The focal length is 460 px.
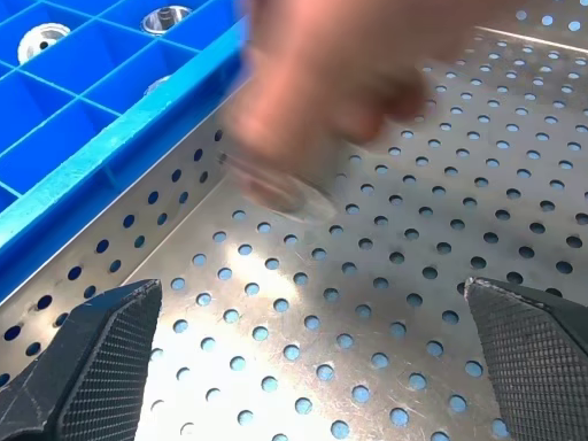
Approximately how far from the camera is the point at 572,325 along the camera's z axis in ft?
0.247

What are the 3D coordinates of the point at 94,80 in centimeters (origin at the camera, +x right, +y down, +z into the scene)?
(-13.2, -9.2, 29.6)

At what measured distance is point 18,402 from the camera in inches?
2.24

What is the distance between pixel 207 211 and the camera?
0.242 meters

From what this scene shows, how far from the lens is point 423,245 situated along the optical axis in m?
0.229

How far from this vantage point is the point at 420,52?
97 mm

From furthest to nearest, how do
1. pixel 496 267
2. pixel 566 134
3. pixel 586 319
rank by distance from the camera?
1. pixel 566 134
2. pixel 496 267
3. pixel 586 319

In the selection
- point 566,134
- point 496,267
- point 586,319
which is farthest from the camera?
point 566,134

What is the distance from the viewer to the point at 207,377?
190mm

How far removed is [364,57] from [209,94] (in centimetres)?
15.1

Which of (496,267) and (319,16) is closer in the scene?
(319,16)

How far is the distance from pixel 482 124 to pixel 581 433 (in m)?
0.240

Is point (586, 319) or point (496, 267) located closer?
point (586, 319)

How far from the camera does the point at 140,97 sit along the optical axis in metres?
0.268

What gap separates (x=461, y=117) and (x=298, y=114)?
214mm

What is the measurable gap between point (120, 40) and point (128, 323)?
0.260 metres

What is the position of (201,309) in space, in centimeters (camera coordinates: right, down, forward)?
(-4.4, 4.2, 21.0)

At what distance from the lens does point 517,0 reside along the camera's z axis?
9.5cm

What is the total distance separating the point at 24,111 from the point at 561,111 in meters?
0.319

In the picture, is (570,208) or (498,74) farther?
(498,74)

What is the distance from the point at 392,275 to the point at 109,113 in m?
0.164

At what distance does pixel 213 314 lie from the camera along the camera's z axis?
209 millimetres

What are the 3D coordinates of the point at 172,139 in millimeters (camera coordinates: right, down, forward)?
(-59, -39, 218)
